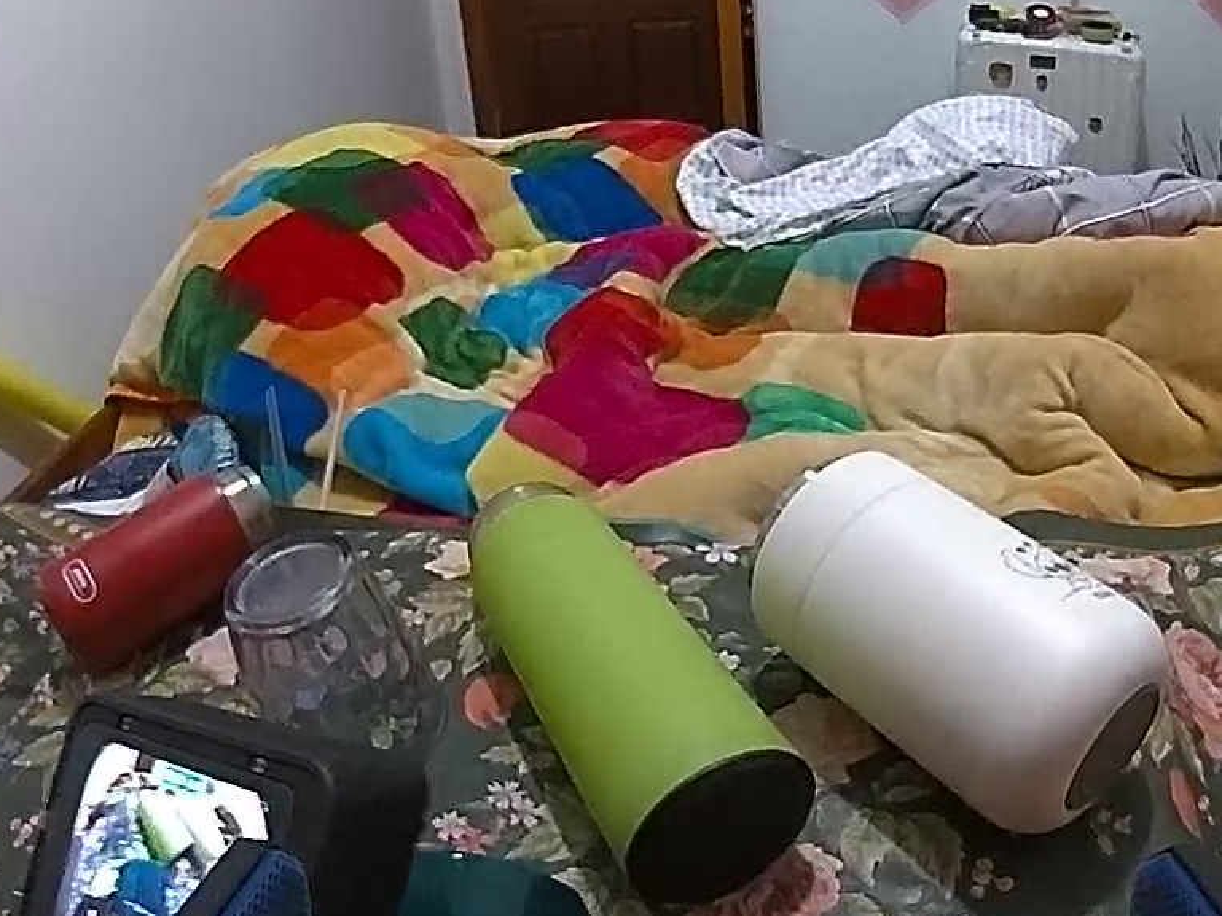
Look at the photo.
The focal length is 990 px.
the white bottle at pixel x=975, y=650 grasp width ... 8 cm
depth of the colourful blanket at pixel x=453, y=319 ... 87 cm
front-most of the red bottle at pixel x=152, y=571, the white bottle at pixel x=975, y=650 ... the white bottle
